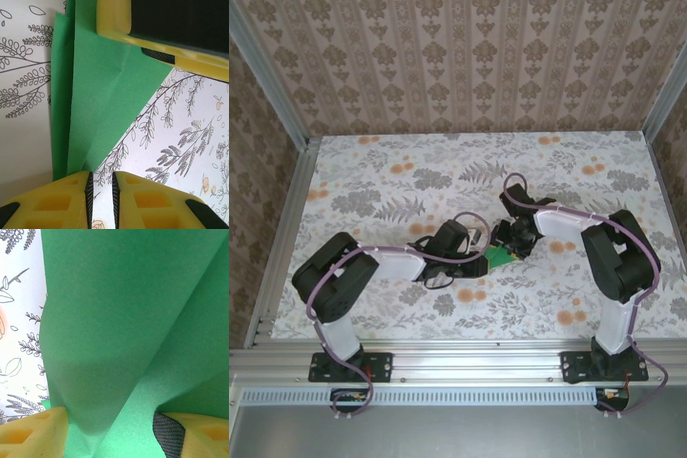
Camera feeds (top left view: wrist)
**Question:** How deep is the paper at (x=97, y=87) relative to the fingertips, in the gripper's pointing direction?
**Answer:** 0.9 inches from the fingertips.

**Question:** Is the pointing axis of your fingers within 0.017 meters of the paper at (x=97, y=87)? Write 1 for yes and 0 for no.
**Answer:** 0

